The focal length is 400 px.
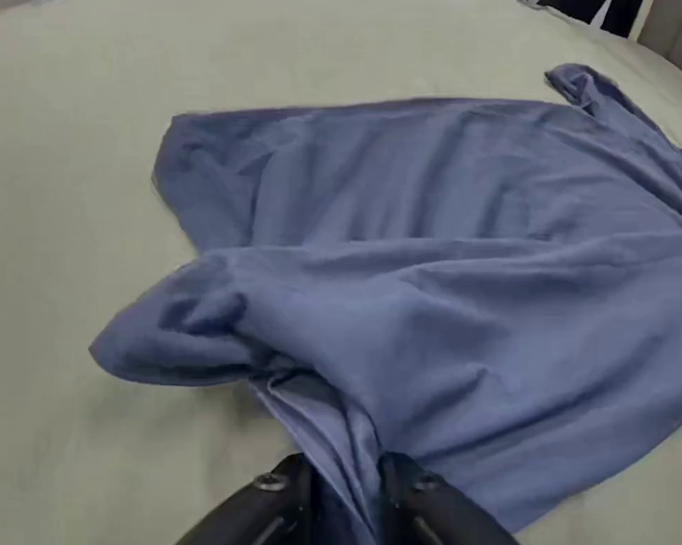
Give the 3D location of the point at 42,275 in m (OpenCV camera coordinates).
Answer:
(-0.175, 0.001, 0.190)

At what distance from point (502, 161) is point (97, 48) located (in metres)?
0.51

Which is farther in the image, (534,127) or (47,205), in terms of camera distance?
(534,127)

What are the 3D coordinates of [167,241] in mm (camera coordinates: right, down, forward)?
(-100, -18, 214)

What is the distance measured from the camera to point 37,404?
5.84 inches

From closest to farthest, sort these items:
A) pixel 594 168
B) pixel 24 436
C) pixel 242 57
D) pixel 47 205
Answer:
pixel 24 436
pixel 47 205
pixel 594 168
pixel 242 57

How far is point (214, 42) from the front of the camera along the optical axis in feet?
1.33

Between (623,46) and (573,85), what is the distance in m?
0.71

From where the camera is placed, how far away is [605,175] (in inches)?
11.14

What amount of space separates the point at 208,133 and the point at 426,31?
0.40 m

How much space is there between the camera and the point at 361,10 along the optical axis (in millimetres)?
537

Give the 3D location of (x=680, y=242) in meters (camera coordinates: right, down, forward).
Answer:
(0.265, -0.026, 0.235)

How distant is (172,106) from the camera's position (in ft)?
1.01

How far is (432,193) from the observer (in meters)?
0.23

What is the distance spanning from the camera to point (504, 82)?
1.355ft

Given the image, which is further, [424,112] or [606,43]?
[606,43]

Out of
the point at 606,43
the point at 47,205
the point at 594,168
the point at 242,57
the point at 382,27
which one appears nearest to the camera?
the point at 47,205

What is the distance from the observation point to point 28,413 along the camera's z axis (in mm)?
145

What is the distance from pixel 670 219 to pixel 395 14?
500 millimetres

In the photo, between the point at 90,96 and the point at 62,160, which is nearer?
the point at 62,160

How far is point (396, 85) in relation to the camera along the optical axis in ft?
1.19

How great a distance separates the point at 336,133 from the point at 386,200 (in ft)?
0.25

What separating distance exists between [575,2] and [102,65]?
146.2 centimetres
